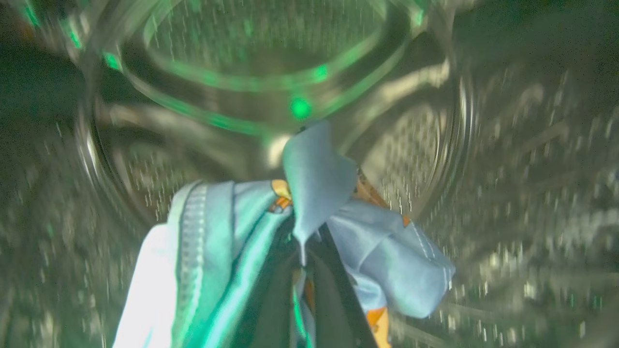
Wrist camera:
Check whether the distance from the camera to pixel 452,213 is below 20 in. yes
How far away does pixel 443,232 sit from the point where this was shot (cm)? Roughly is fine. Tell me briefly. Pixel 443,232 lies at roughly 31 cm from the camera.
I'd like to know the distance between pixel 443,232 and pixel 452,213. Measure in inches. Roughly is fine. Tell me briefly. Pixel 452,213 lies at a distance from pixel 443,232 of about 1 in.
